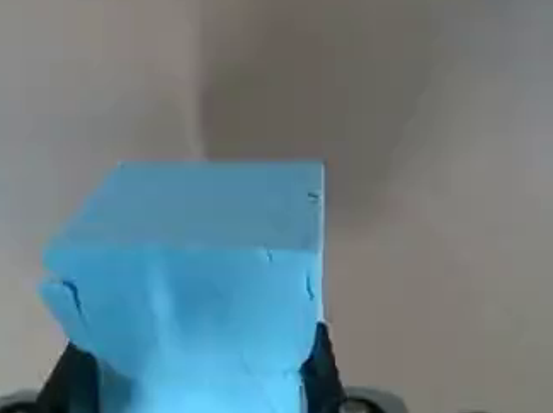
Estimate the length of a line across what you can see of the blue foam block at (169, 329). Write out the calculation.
True size ≈ 4.9 cm
Edge pixels: (65, 329), (313, 329)
Apparent size = 313 - 65 = 248 px
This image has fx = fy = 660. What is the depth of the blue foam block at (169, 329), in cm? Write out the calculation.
Depth = focal length * true size / apparent size = 660 * 4.9 / 248 = 13.0 cm
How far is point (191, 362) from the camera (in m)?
0.132
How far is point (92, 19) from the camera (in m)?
0.227
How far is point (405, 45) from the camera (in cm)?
23.3
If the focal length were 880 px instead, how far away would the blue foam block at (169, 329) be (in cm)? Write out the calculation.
Depth = focal length * true size / apparent size = 880 * 4.9 / 248 = 17.4 cm
